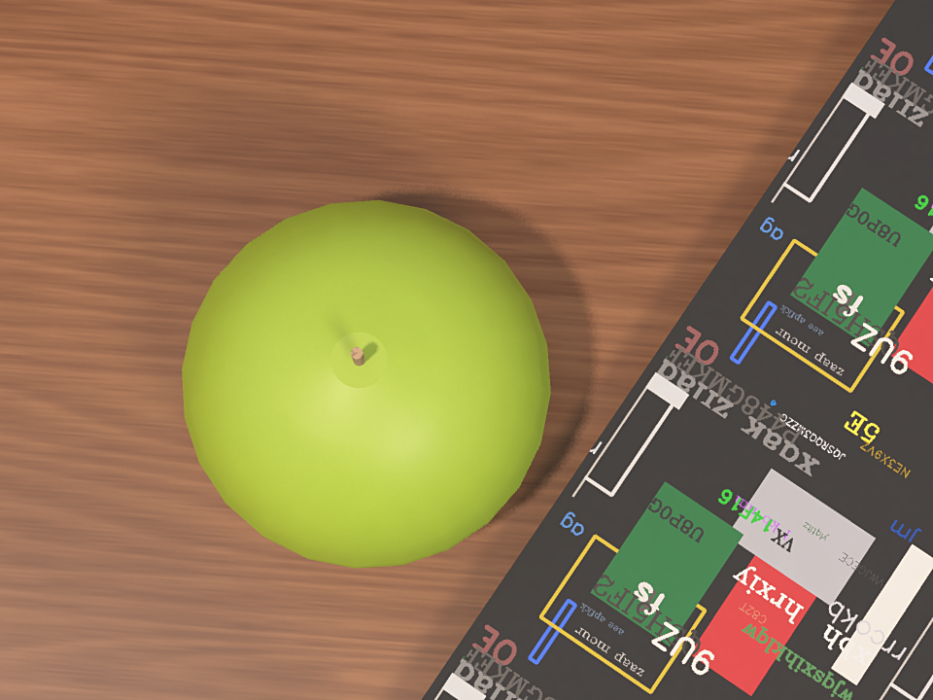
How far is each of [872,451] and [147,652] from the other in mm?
178

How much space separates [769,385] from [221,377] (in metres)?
0.135

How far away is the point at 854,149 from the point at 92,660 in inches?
8.61

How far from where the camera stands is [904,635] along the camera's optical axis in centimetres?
55.0

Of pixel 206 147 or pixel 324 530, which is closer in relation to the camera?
pixel 324 530

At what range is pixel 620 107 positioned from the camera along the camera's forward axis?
1.902ft

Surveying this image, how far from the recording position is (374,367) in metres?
0.494

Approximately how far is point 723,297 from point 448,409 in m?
0.095

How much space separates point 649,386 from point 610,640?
0.060m

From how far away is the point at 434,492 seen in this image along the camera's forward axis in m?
0.502

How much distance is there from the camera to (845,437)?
1.828 ft

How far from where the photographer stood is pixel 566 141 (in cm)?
57.9

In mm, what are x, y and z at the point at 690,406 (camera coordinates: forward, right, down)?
(558, 53, 13)

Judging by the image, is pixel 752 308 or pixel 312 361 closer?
pixel 312 361

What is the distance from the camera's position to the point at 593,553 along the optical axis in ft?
1.816

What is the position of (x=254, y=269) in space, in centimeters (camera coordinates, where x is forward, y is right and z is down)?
(51.0, -4.6, -1.7)

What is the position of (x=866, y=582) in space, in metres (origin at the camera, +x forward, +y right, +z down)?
(0.552, 0.093, 0.054)

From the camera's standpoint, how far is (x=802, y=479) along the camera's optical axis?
556 millimetres

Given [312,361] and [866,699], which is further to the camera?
[866,699]

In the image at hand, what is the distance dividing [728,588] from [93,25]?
0.207 metres

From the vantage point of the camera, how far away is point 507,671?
1.803ft
